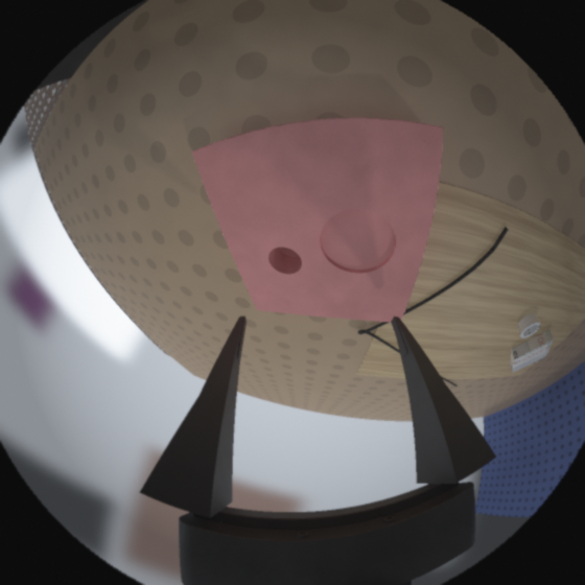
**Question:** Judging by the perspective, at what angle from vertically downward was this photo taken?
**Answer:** 50 deg

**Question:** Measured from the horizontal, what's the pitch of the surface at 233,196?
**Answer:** 0 deg

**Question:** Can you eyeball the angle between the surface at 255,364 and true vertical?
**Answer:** 90 deg

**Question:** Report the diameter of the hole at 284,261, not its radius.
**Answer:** 0.9 inches

